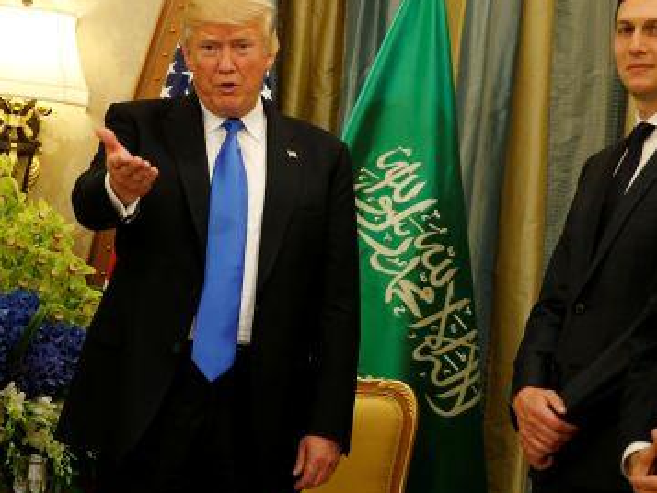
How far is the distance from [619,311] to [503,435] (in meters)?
2.25

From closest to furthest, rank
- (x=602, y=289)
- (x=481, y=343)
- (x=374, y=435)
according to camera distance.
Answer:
1. (x=602, y=289)
2. (x=374, y=435)
3. (x=481, y=343)

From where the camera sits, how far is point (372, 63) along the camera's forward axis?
5.45 m

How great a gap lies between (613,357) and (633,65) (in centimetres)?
72

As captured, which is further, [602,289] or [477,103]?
[477,103]

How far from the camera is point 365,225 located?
4.98 meters

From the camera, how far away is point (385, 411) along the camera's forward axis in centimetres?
456

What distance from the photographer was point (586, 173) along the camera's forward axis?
3.66 metres

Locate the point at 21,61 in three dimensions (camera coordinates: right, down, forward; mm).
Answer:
(-994, -599, 5042)

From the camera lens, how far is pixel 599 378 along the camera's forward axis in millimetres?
3169

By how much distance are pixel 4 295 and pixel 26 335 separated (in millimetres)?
125

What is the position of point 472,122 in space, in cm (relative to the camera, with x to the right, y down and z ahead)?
(50, -43, 549)

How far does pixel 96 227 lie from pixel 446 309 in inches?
75.1

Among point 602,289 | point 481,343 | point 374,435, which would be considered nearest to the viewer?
point 602,289

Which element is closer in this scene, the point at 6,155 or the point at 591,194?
the point at 591,194

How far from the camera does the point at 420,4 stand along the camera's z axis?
17.0ft

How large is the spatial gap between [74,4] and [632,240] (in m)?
2.63

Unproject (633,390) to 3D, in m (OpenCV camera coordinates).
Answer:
(0.58, 0.28, 3.02)

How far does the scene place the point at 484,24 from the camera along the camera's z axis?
18.1 feet

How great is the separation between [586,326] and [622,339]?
0.16 m

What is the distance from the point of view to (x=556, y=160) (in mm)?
5596

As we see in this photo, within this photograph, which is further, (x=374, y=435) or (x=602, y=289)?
(x=374, y=435)

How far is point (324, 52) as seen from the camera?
543 centimetres
